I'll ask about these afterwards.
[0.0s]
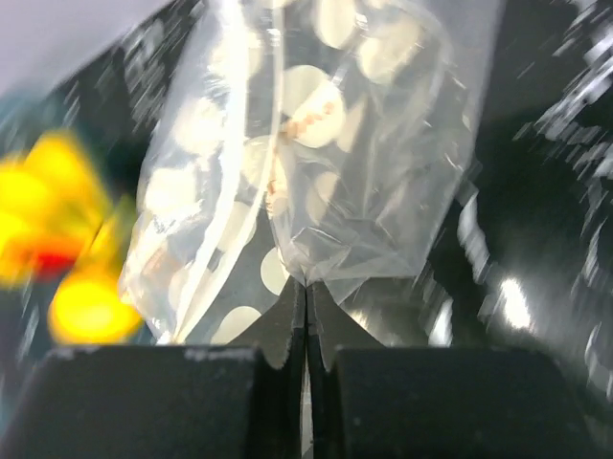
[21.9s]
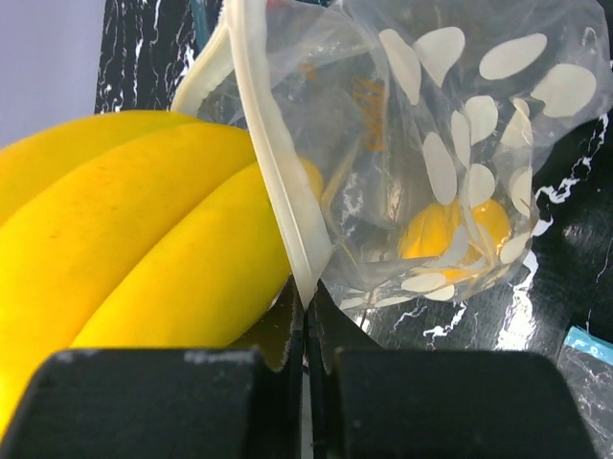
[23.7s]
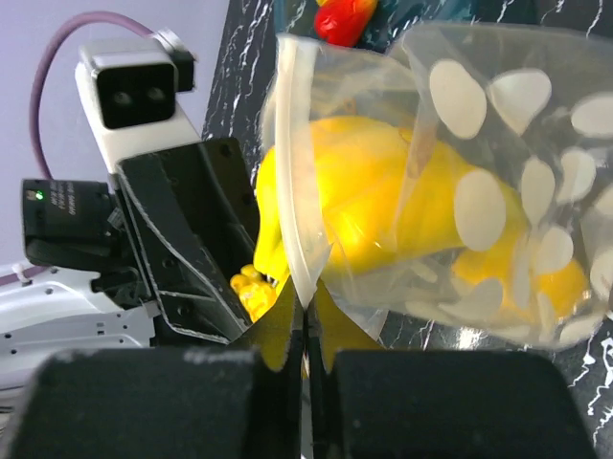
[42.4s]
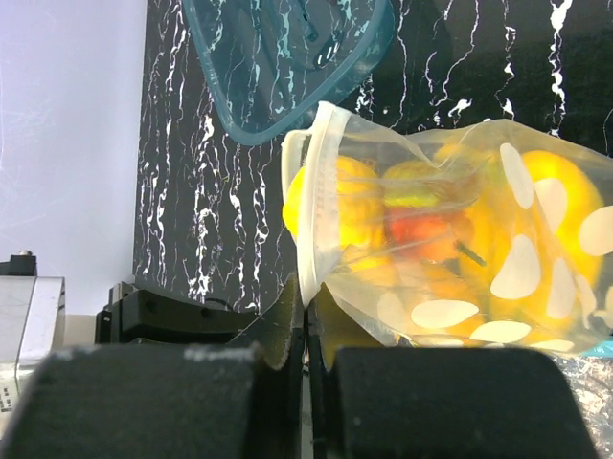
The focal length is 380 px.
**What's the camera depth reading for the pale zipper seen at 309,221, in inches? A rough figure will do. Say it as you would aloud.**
five inches

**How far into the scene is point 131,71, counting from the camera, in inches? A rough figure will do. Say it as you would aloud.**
thirty inches

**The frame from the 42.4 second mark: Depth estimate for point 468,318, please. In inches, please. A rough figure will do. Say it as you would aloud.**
eight inches

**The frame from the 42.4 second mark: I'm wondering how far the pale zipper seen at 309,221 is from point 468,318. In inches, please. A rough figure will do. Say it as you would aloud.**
five inches

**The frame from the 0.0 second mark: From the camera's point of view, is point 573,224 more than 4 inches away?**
yes

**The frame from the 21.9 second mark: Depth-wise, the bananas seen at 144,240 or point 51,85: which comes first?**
the bananas seen at 144,240

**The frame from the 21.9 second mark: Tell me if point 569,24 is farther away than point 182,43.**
no

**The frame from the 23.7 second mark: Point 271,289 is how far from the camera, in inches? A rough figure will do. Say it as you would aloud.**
seven inches

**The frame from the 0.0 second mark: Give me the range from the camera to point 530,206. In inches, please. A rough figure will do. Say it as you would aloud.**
nine inches

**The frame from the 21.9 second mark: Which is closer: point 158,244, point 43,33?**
point 158,244

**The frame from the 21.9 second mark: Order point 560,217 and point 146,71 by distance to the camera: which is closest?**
point 560,217

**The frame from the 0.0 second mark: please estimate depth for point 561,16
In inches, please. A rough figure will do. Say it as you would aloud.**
nine inches

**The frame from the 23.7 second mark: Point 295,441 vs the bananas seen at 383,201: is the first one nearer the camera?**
yes

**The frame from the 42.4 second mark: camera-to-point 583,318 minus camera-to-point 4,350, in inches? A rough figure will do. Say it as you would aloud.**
four inches

